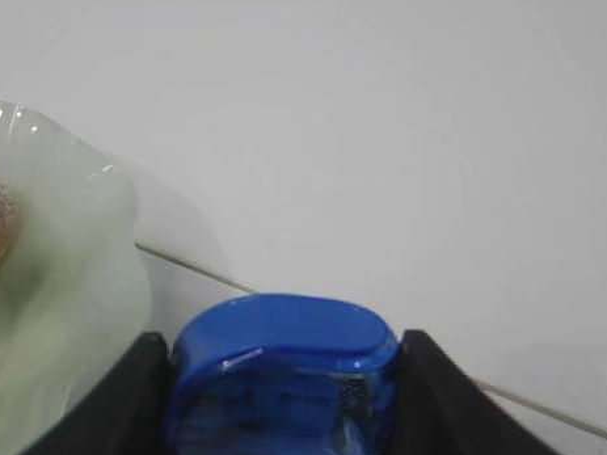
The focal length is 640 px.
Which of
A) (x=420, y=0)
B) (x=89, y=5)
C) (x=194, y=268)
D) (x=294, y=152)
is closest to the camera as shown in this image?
(x=194, y=268)

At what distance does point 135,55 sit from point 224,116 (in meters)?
0.09

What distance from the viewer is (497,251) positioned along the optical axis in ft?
1.28

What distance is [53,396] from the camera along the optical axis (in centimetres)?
24.3

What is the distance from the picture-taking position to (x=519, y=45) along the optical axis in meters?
0.53

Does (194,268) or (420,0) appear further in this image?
(420,0)

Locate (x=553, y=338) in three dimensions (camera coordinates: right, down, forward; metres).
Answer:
(0.135, 0.060, 0.355)

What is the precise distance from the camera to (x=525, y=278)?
37.9cm

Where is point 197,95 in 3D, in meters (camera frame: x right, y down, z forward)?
(-0.073, -0.091, 0.437)

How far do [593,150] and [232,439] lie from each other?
1.379 feet

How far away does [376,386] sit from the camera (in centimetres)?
11.0

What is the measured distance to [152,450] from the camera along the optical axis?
0.10m

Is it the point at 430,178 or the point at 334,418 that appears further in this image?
the point at 430,178

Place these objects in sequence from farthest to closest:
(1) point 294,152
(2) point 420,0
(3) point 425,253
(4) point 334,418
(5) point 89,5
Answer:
1. (2) point 420,0
2. (5) point 89,5
3. (1) point 294,152
4. (3) point 425,253
5. (4) point 334,418

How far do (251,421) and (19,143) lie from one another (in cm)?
26.8

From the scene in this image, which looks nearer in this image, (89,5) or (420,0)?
(89,5)

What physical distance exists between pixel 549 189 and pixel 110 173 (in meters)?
0.28

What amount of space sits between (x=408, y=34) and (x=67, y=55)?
0.26 m

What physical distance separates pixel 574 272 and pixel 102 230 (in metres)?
0.27

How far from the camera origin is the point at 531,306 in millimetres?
367

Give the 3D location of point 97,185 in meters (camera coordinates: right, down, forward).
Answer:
(-0.102, -0.021, 0.317)

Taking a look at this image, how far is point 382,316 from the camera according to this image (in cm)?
34.8

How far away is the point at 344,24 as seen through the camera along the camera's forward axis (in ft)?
1.69
